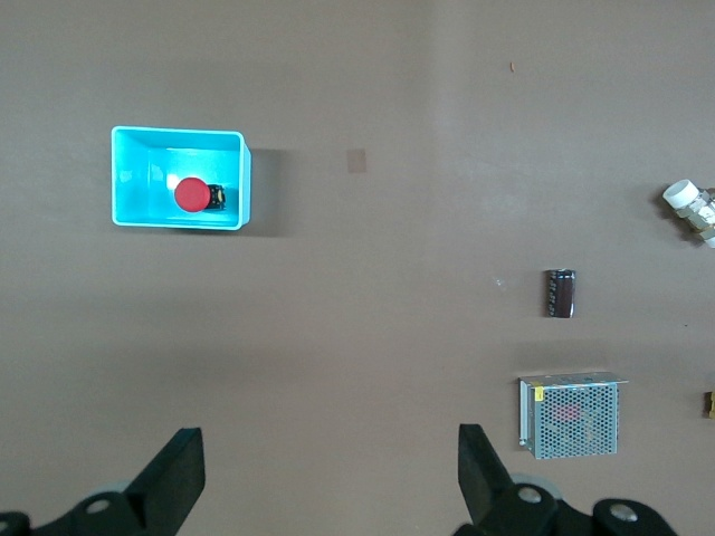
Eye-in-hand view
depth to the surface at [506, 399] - 0.59 meters.
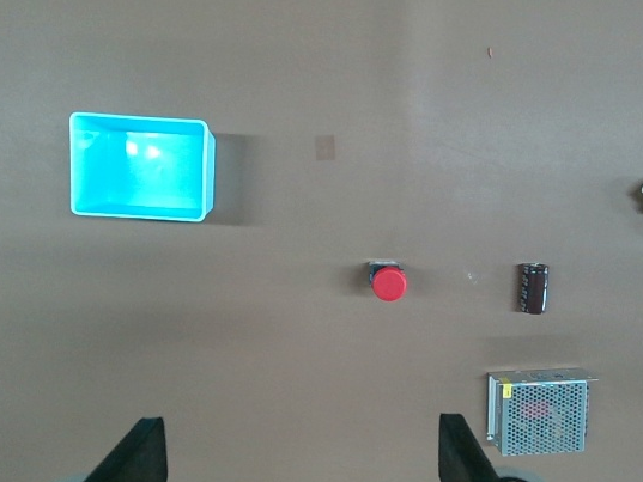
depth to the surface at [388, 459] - 0.62 meters.
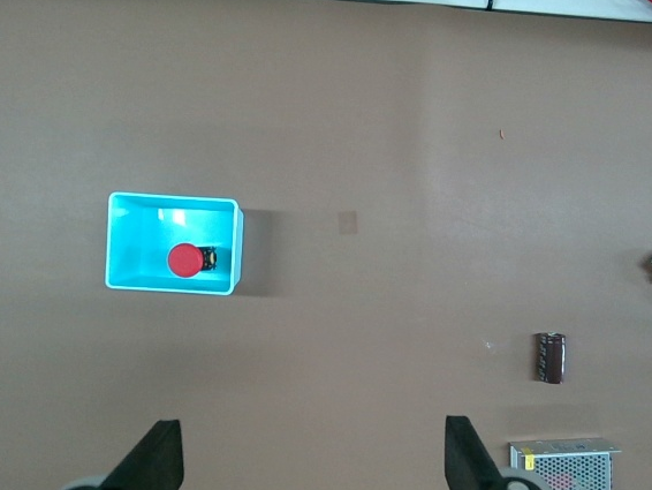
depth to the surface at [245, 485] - 0.58 meters.
